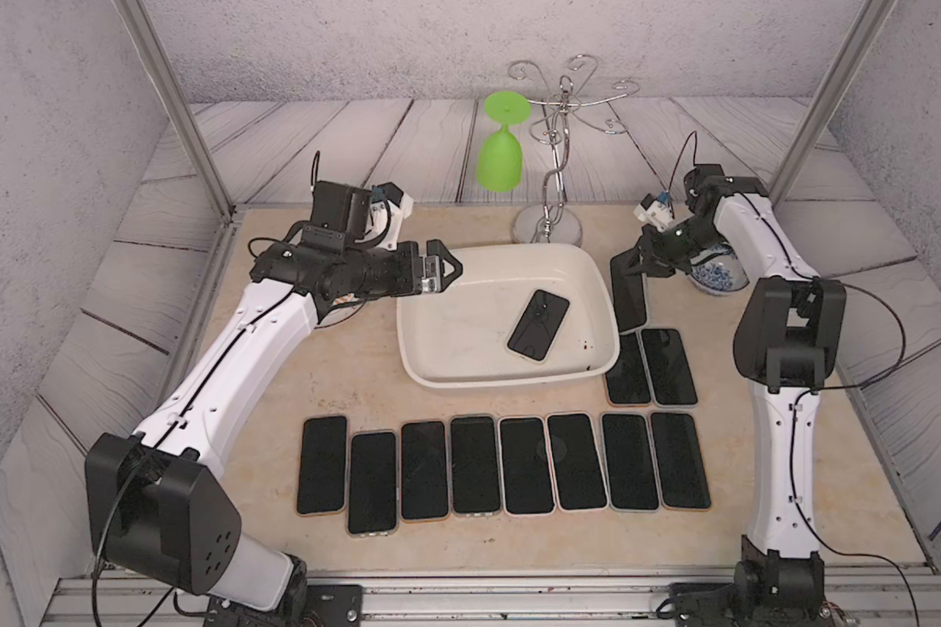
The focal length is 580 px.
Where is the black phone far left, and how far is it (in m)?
(373, 464), 0.878 m
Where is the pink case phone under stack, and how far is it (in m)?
(545, 308), 1.057 m
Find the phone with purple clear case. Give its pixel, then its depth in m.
(323, 440), 0.901 m
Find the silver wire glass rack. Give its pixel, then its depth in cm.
(571, 95), 94.1 cm
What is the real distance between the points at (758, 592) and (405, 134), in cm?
90.5
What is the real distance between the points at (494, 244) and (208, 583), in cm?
82.0
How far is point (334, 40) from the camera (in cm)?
99.1
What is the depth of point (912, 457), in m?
0.886
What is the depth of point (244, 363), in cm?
48.8
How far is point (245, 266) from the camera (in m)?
1.155
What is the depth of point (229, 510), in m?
0.459
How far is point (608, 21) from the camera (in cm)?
96.9
